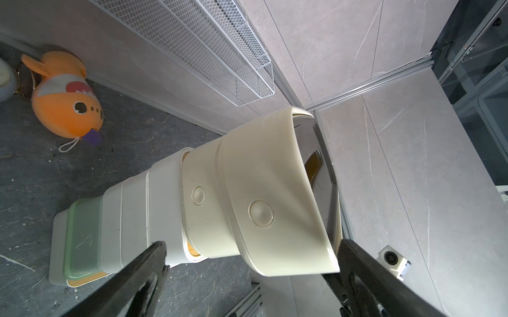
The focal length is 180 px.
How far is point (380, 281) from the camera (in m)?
0.07
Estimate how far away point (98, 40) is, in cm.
42.9
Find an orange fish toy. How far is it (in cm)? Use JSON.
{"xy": [67, 109], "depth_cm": 34.7}
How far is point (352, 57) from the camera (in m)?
0.63
